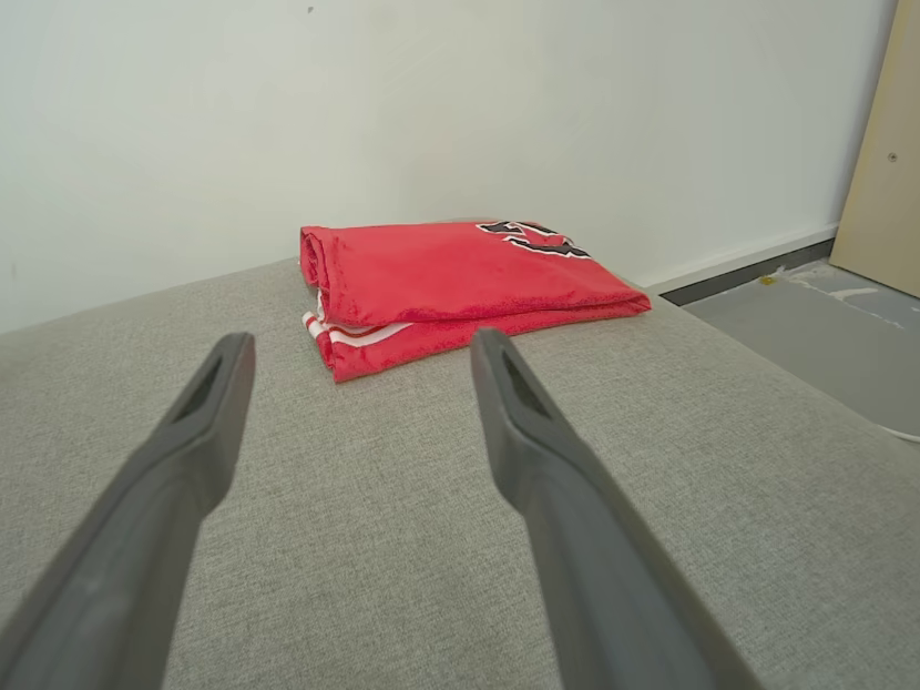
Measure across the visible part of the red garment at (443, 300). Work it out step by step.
True size: about 20.5 cm
Endpoints: (320, 305), (644, 294)
Size in pixels = sqrt((644 - 320)^2 + (305 - 294)^2) = 324 px
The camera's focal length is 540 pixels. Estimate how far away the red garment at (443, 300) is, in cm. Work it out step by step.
Distance from the camera = focal length * true size / size in pixels = 540 * 20.5 / 324 = 34.2 cm
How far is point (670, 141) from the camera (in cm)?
78.1
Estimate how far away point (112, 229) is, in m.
0.611
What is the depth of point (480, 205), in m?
0.736
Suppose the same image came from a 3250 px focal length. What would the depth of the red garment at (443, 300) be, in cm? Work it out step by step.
Distance from the camera = focal length * true size / size in pixels = 3250 * 20.5 / 324 = 205.6 cm
